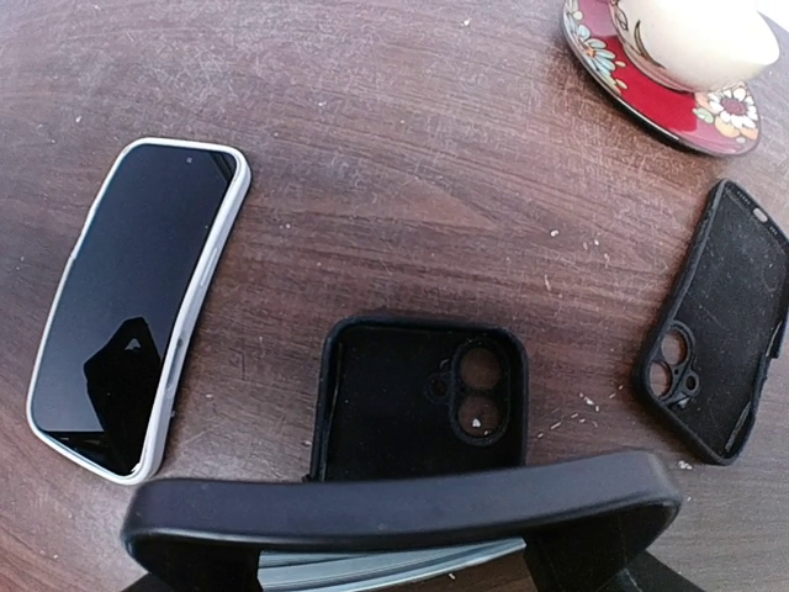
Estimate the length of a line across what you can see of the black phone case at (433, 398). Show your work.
Physical size ≈ 7.7 cm
Opposite edges: (319, 398), (525, 398)
Size in the image = 525 − 319 = 206 px
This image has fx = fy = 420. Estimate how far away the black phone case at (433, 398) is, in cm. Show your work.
Distance from the camera = focal length × physical size ÷ size in the image = 420 × 7.7 ÷ 206 = 15.7 cm
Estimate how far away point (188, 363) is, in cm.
15.3
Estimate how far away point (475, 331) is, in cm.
16.0
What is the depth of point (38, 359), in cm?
13.7
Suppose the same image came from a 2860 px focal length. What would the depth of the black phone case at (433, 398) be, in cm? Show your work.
Distance from the camera = focal length × physical size ÷ size in the image = 2860 × 7.7 ÷ 206 = 106.9 cm
